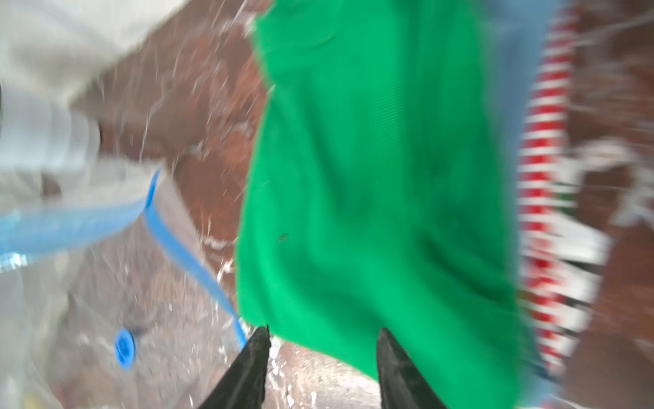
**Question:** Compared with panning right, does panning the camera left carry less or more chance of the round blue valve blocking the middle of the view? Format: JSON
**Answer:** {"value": "more"}

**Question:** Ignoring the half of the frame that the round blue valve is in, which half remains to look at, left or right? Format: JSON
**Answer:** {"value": "right"}

